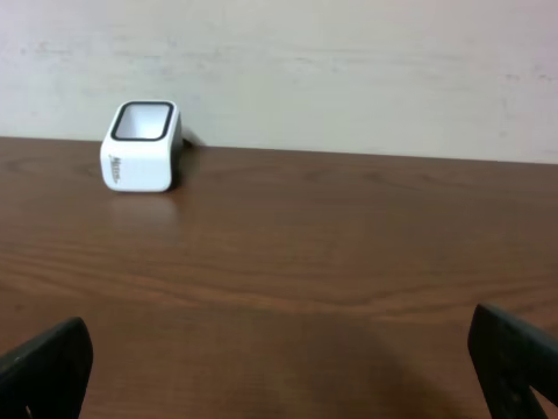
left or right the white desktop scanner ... left
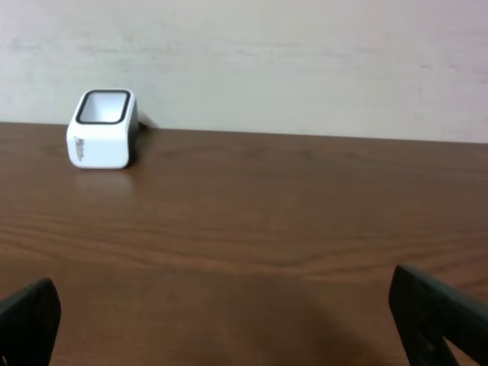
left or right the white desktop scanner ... left
